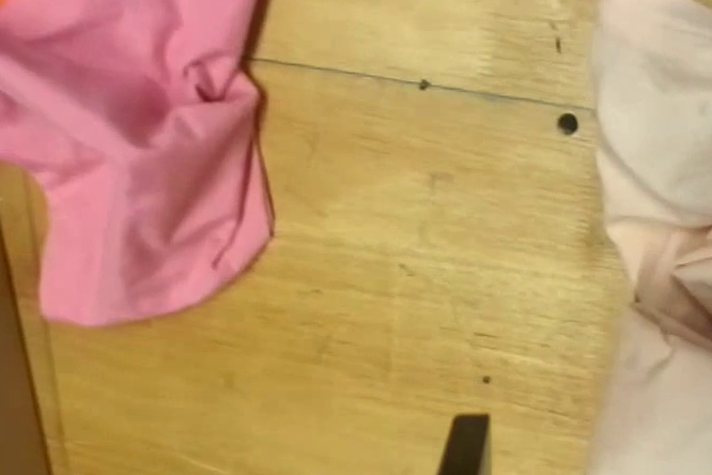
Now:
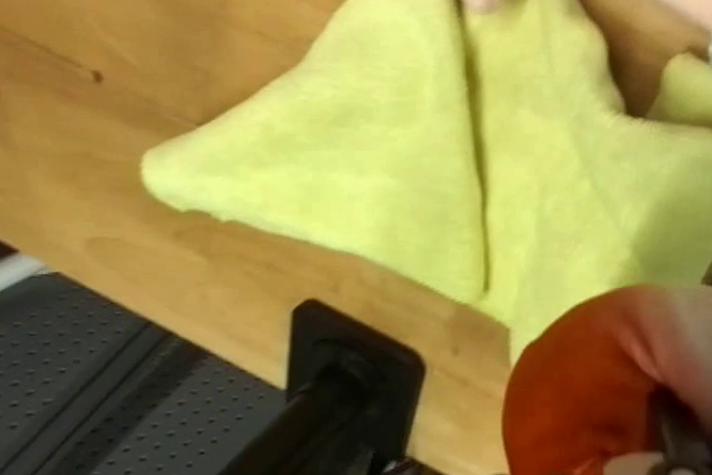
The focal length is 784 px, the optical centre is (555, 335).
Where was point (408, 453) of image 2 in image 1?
out of view
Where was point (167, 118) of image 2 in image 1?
out of view
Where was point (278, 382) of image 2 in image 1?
out of view
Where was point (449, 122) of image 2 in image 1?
out of view
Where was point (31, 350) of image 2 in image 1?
out of view
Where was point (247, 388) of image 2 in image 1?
out of view
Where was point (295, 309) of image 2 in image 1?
out of view
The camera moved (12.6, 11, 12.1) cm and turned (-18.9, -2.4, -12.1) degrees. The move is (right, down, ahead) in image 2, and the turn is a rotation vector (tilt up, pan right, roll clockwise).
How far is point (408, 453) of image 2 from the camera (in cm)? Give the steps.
Same point in image 1: out of view, so can't triangulate
Estimated depth: about 45.6 cm
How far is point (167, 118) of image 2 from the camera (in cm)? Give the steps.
Same point in image 1: out of view, so can't triangulate
Estimated depth: about 37.7 cm
